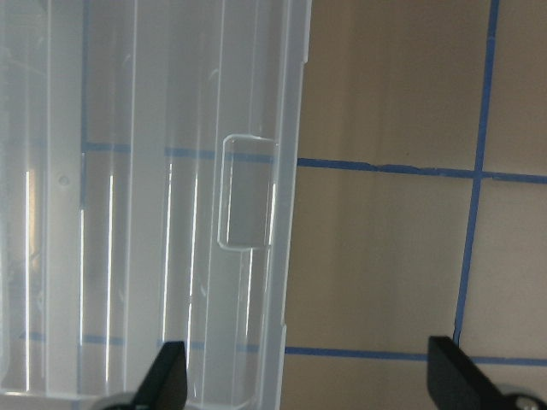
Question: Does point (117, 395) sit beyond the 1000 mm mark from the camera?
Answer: no

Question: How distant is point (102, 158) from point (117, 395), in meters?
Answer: Somewhere around 0.299 m.

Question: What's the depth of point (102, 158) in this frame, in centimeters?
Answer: About 47.0 cm from the camera.

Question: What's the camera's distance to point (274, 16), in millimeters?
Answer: I'd estimate 457 mm.

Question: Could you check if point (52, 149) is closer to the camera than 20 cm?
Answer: no

